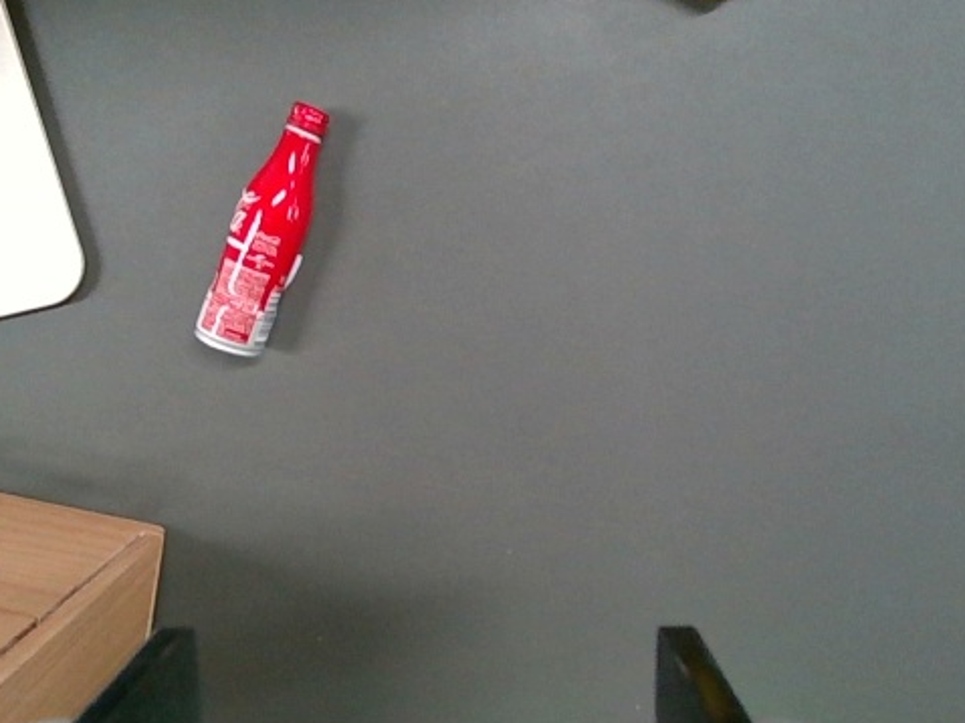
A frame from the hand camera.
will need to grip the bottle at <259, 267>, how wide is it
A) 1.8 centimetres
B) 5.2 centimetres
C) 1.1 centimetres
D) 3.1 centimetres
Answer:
B) 5.2 centimetres
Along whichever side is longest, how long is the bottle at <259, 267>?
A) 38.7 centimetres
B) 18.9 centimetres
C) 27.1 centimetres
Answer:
B) 18.9 centimetres
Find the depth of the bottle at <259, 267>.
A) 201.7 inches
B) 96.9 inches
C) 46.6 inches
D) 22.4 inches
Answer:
D) 22.4 inches
